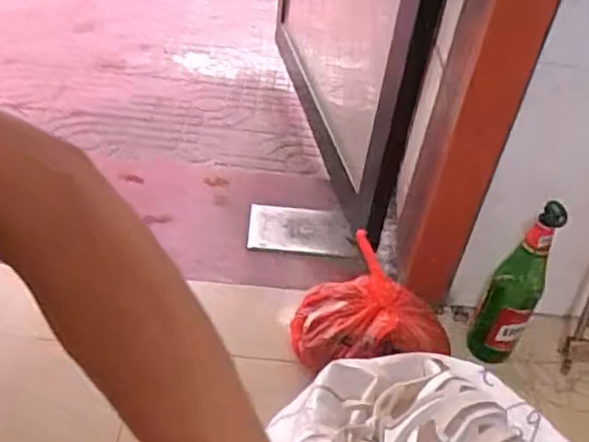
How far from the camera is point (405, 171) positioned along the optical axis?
1.317m

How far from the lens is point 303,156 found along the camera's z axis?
1305 millimetres

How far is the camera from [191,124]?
1397mm

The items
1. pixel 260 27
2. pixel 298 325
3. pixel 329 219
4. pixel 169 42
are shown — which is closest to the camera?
pixel 298 325

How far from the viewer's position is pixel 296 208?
113.0 cm

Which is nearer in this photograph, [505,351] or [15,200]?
[15,200]

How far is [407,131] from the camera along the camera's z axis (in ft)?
4.211

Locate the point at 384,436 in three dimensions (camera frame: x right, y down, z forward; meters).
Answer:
(0.091, 0.218, 0.629)

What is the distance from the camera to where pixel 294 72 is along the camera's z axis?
1323 millimetres

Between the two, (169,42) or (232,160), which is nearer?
(232,160)

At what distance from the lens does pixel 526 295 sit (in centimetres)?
87.7

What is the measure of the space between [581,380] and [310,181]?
598 millimetres

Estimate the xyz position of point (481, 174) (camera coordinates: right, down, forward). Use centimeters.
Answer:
(37.0, -9.2, 123.1)

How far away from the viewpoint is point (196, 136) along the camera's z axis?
4.544 feet

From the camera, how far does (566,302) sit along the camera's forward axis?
1057mm

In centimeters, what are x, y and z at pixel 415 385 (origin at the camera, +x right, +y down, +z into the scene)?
(12.8, 17.3, 65.6)

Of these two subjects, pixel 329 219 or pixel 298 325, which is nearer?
pixel 298 325

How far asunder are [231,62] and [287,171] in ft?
1.046

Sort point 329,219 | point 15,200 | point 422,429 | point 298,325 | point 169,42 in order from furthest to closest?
point 169,42
point 329,219
point 298,325
point 422,429
point 15,200

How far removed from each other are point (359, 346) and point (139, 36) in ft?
3.359

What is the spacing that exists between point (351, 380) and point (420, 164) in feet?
2.153

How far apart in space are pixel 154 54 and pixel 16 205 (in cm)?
132.0

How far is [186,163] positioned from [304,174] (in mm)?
241
